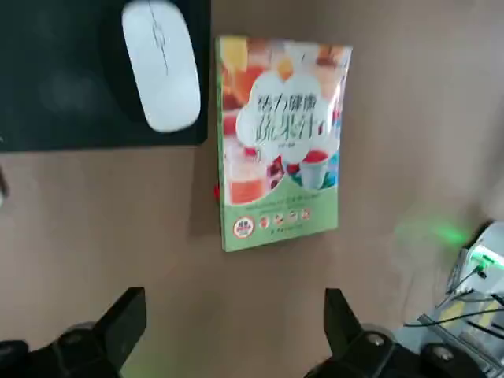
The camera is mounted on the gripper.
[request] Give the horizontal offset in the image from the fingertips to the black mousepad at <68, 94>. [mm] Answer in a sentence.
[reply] The side offset from the fingertips to the black mousepad at <68, 94> works out to 155 millimeters left.
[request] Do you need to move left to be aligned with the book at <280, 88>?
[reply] No.
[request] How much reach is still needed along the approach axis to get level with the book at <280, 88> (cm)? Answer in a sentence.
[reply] The forward distance from the fingertips along the gripper's pointing direction to the book at <280, 88> is 21.6 centimeters.
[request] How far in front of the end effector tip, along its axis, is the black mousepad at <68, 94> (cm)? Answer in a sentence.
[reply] Counting only the direction the gripper points, the black mousepad at <68, 94> is ahead of the jaw tips by 12.2 centimeters.
